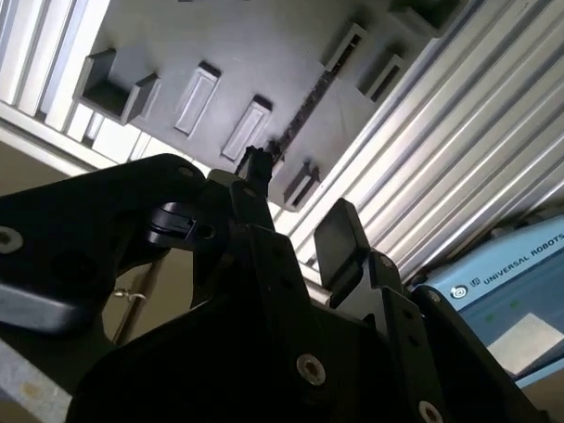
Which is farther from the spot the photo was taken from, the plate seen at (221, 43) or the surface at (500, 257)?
When the plate seen at (221, 43) and the surface at (500, 257) are compared by camera distance, the farther is the surface at (500, 257).
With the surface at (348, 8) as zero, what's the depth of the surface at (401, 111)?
Along the optical axis, the surface at (401, 111) is offset behind the surface at (348, 8) by 4.4cm.
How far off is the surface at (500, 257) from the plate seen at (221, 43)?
The estimated distance from the surface at (500, 257) to the plate seen at (221, 43) is 30.4cm.
